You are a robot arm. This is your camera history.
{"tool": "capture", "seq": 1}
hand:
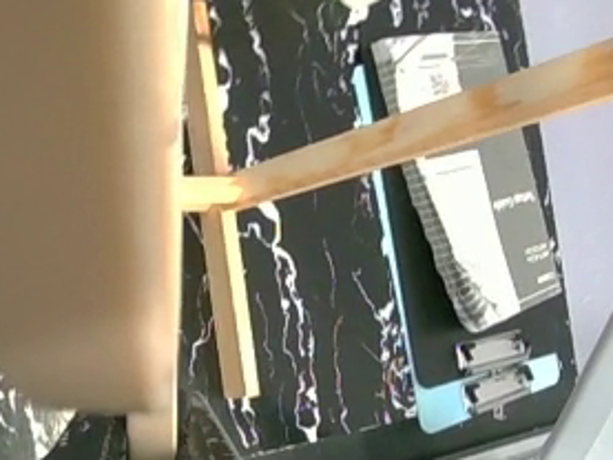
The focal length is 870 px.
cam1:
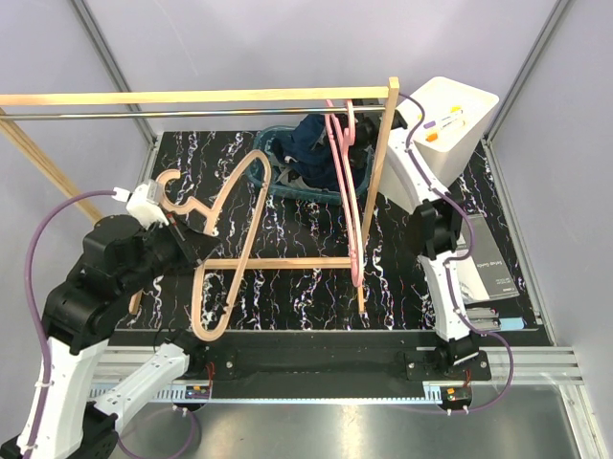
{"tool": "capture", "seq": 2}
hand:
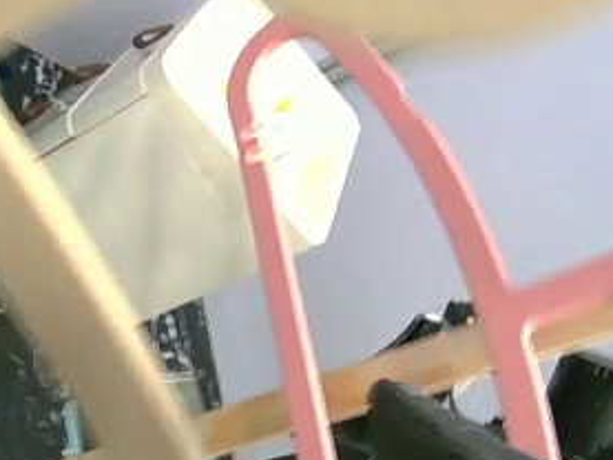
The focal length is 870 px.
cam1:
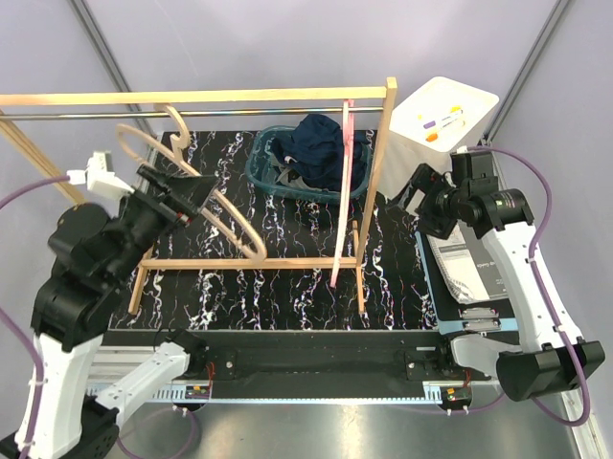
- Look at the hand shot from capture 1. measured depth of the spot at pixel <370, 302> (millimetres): 702
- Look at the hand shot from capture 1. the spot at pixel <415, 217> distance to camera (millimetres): 756
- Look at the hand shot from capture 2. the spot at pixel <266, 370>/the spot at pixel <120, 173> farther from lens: spot at pixel <266, 370>
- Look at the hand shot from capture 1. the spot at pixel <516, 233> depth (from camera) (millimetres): 842
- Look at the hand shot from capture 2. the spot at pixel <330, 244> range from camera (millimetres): 1081
